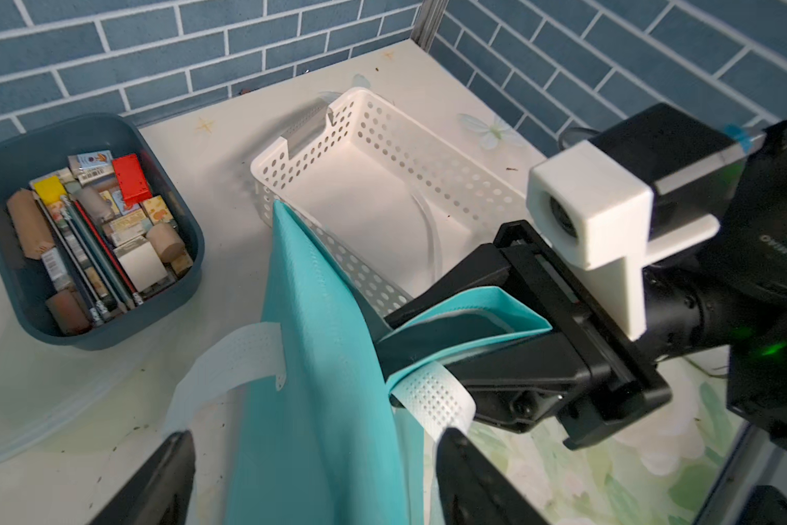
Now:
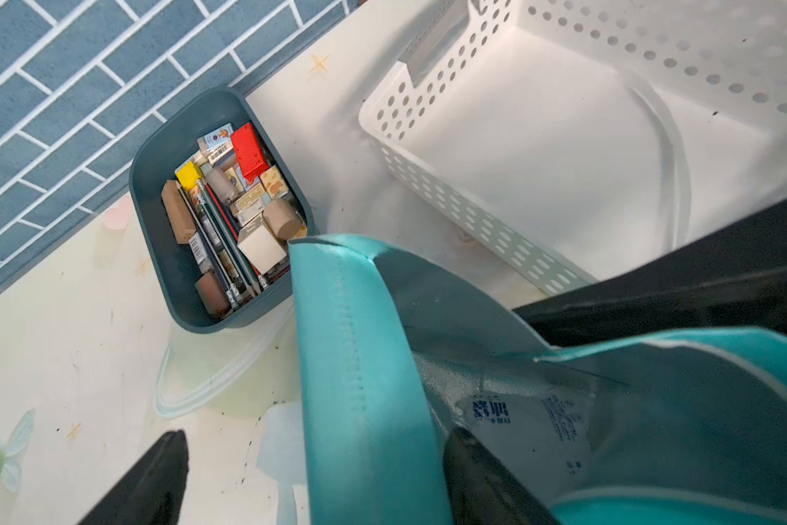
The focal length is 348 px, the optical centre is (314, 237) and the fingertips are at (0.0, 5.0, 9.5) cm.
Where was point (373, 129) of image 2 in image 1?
[261, 179]
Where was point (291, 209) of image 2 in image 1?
[176, 235]
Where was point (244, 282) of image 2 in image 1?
[116, 299]
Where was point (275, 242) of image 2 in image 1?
[158, 261]
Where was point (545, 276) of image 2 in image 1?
[387, 301]
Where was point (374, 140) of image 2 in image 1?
[257, 191]
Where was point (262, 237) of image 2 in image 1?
[145, 254]
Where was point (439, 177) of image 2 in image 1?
[318, 223]
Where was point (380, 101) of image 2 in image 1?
[266, 161]
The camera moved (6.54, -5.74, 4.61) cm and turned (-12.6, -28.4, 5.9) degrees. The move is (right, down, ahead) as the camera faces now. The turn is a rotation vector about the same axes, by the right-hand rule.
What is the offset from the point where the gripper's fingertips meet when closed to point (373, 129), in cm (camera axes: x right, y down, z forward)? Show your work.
Same point in image 1: (261, 179)
Lens distortion: small
With the camera's turn undone = (261, 179) rotated by (12.6, 28.4, -5.9) degrees = (431, 87)
Parallax in x = 431 − 373 = 58 px
Pixels from centre = 431 − 314 = 117 px
Depth = (focal length × move right − pixels from centre × move ahead) ÷ parallax = (348 × 6.54 − 117 × 4.61) ÷ 58 = (2275.92 − 539.37) ÷ 58 = 1736.55 ÷ 58 = 29.9 cm
Right of the camera ≈ 5.0 cm
Down from the camera ≈ -8.6 cm
From the fingertips = (right, down, depth) − fingertips = (5.0, -8.6, 29.9) − (0.0, 5.0, 9.5) = (5.0, -13.6, 20.4) cm
Between the fingers? no
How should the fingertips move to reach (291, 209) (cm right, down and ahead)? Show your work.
Same point in image 1: (176, 235)
Lens distortion: small
With the camera's turn undone = (176, 235) rotated by (12.6, 28.4, -5.9) degrees = (351, 163)
Parallax in x = 351 − 291 = 60 px
Pixels from centre = 351 − 314 = 37 px
Depth = (focal length × move right − pixels from centre × move ahead) ÷ parallax = (348 × 6.54 − 37 × 4.61) ÷ 60 = (2275.92 − 170.57) ÷ 60 = 2105.35 ÷ 60 = 35.1 cm
Right of the camera ≈ -2.3 cm
Down from the camera ≈ -2.6 cm
From the fingertips = (right, down, depth) − fingertips = (-2.3, -2.6, 35.1) − (0.0, 5.0, 9.5) = (-2.3, -7.6, 25.6) cm
Between the fingers? no
